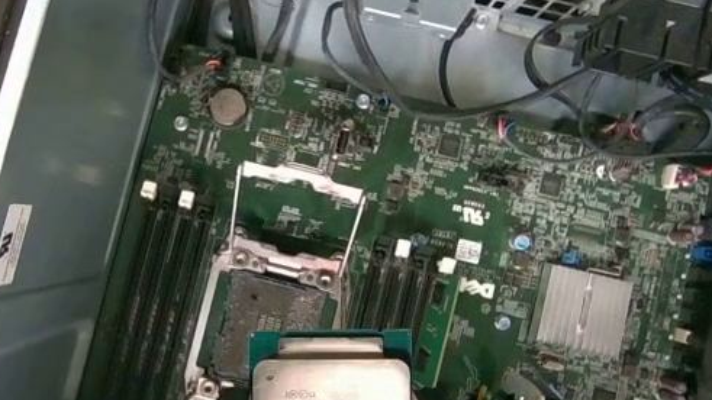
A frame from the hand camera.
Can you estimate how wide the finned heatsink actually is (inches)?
about 1.8 in

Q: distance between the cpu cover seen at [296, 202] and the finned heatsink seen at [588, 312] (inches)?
about 6.4 in

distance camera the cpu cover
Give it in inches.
about 12.4 in

